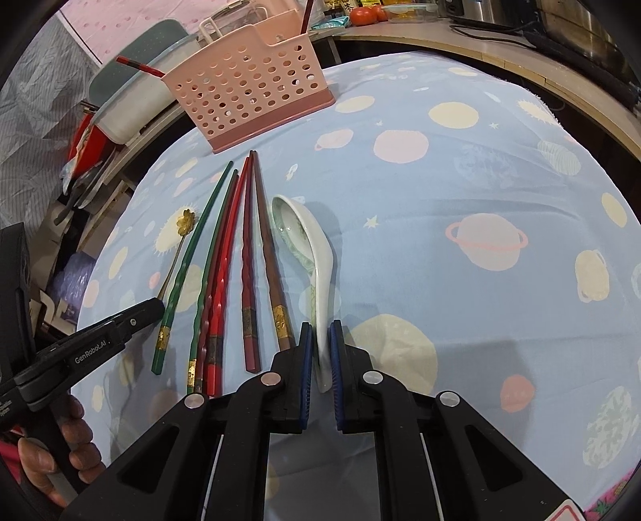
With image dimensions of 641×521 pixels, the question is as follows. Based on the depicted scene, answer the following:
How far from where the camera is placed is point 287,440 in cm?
10.4

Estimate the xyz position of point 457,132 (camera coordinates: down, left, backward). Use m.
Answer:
(-0.122, -0.119, -0.171)

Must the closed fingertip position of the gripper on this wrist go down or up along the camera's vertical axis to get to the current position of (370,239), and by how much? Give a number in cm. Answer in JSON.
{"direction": "up", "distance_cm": 5.5}

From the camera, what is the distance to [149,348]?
6.60 inches

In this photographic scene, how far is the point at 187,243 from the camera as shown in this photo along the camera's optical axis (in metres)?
0.216

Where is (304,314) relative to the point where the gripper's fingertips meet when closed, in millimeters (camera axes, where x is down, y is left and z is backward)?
(-12, 11, -8)

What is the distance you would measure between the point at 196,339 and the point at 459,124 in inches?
11.07

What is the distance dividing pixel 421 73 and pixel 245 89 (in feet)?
0.819

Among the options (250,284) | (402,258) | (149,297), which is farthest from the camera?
(149,297)

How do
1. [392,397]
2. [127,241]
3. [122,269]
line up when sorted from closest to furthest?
1. [392,397]
2. [122,269]
3. [127,241]

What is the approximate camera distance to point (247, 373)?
0.130m

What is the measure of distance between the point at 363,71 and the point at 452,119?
0.239 m

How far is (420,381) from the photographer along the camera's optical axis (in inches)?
3.93

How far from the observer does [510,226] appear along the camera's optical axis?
119mm

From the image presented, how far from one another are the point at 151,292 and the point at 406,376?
9.05 inches

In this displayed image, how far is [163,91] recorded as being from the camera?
18.19 inches

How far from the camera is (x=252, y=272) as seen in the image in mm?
165

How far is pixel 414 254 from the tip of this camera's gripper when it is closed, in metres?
0.068

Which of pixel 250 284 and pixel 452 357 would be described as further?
pixel 250 284

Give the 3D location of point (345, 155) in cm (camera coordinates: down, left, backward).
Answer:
(-9.8, -2.0, -19.7)

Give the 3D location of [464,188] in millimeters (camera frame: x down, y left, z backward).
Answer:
(-55, -96, -143)

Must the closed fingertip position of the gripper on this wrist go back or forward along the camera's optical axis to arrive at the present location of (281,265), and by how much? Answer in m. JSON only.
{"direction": "forward", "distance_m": 0.031}

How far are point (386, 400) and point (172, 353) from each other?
0.164 meters

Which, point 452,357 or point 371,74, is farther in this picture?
point 371,74

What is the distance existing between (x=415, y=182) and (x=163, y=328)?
0.221 meters

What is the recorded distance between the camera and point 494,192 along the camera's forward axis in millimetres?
133

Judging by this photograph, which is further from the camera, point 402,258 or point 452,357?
point 402,258
